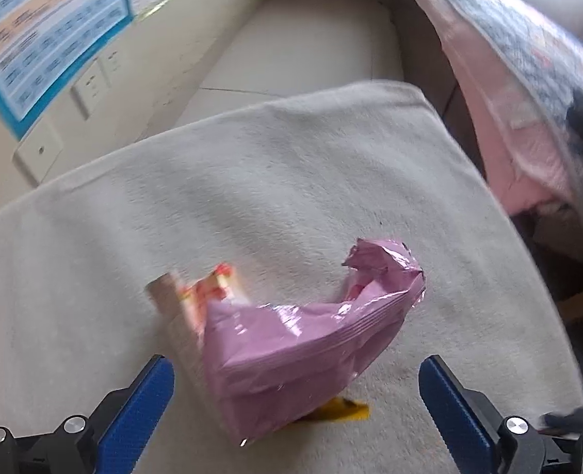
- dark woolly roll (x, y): Not in this picture
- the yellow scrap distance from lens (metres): 0.141
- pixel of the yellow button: Yellow button not visible
